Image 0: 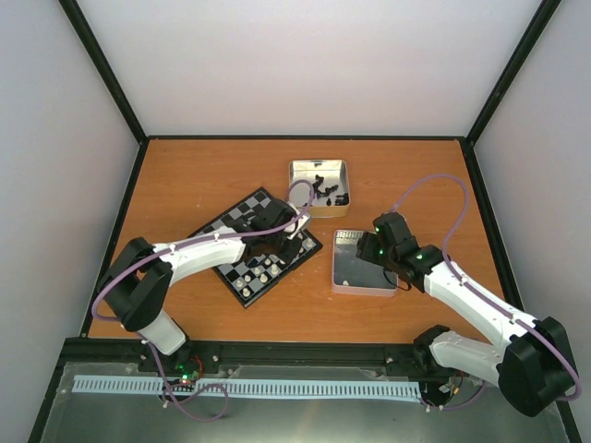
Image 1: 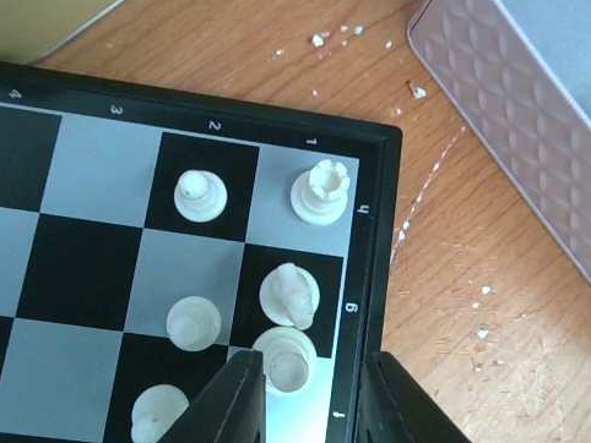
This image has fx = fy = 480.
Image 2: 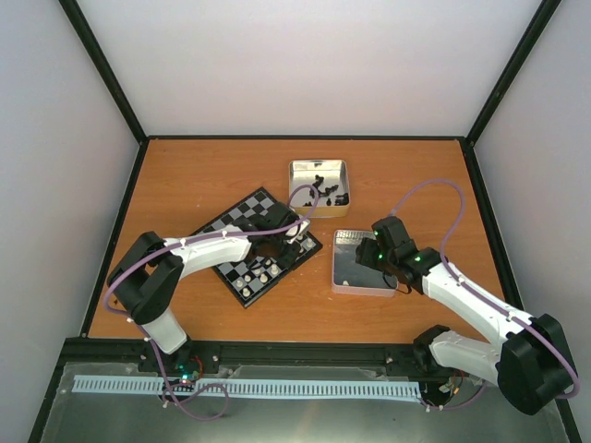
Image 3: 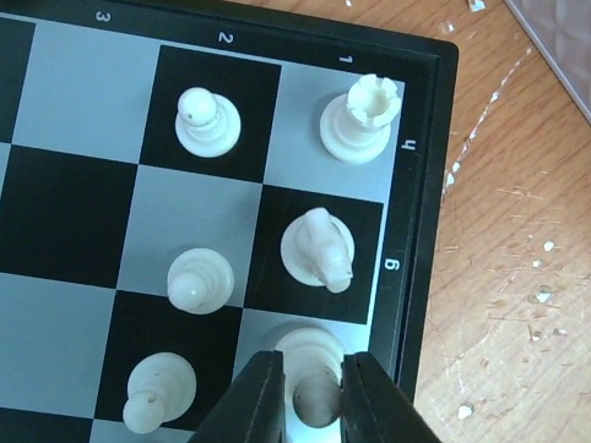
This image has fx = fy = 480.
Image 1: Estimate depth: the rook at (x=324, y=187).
5.1in
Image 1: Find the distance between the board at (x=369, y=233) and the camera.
6.1in
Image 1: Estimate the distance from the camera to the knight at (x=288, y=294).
4.8in
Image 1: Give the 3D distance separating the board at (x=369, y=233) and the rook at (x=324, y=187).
1.3in
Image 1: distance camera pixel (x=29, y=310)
5.6in
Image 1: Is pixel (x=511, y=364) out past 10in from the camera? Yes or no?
no
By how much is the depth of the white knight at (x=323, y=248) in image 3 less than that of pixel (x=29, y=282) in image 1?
2.0in
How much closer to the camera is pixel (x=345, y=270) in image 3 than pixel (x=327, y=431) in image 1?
2.1in
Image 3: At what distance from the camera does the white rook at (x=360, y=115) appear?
3.8in
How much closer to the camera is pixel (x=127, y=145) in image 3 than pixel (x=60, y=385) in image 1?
0.8in
